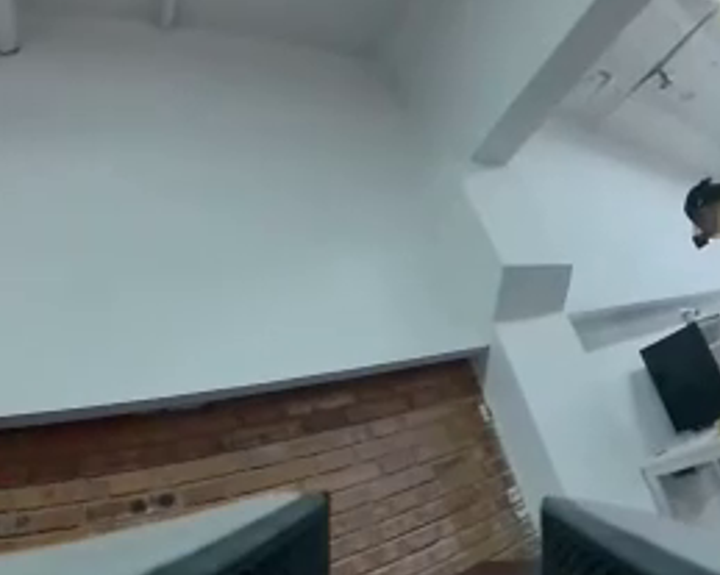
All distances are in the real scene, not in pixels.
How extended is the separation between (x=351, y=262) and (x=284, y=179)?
0.384 metres

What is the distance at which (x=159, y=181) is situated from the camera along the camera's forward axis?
1.267 meters

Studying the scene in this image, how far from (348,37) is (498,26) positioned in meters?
0.880

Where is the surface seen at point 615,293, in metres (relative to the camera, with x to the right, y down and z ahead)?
(1.273, 0.024, 1.857)

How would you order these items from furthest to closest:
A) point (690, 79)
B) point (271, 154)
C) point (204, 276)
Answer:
point (690, 79) > point (271, 154) > point (204, 276)

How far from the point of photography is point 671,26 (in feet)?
6.958

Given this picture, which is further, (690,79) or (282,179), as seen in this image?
(690,79)

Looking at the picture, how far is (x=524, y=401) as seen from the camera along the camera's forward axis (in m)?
1.285

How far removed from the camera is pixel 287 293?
1.237 metres

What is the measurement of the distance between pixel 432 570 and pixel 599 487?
0.624 m

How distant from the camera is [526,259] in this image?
4.532 ft

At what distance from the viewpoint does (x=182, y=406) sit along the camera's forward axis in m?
1.101

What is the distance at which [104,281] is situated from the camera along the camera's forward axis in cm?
105.6

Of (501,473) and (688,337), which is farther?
(688,337)

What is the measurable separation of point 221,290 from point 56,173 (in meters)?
0.631

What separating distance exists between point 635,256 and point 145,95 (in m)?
2.556

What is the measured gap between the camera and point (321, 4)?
1.800 metres

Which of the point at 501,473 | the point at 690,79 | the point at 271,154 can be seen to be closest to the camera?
the point at 501,473

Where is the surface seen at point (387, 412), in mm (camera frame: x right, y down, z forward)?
(81, 396, 1300)

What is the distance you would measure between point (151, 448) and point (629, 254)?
2460 mm

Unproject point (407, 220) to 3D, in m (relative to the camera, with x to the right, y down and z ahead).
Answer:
(0.174, -0.254, 1.578)

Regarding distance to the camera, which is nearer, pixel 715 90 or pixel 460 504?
pixel 460 504

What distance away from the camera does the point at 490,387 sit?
1.420 metres
